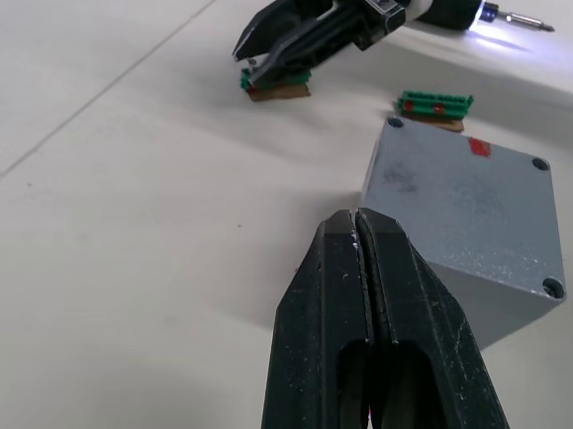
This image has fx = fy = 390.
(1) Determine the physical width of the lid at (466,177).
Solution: 70mm
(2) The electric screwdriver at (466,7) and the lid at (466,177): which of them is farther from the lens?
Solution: The electric screwdriver
